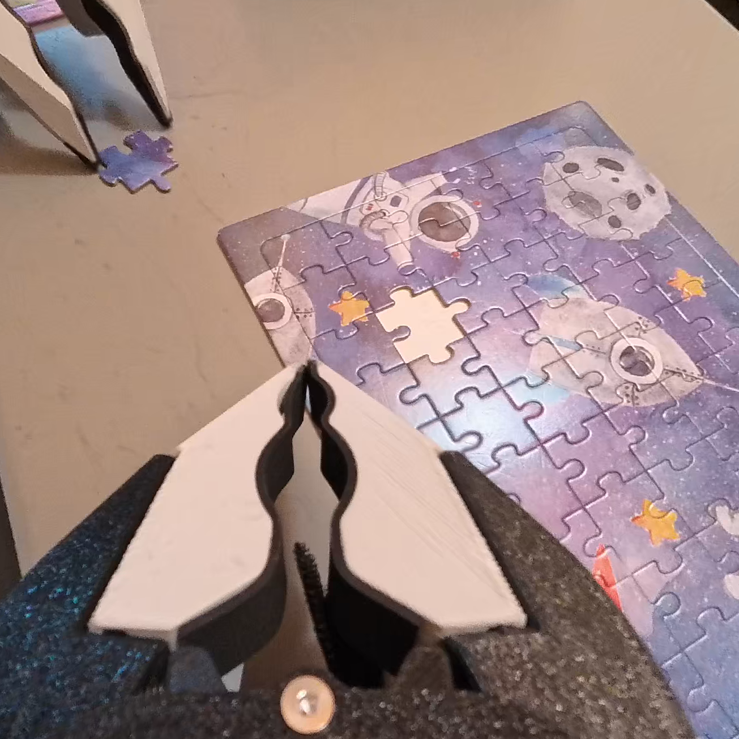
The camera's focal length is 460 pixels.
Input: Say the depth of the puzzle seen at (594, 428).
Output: approx. 19.7 centimeters
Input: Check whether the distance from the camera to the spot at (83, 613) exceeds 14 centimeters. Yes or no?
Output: no
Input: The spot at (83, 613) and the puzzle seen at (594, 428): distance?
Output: approx. 19.1 centimeters
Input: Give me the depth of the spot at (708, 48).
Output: approx. 32.0 centimeters
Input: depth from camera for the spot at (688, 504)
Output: approx. 18.9 centimeters
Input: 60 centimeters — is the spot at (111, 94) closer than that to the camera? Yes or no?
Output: yes
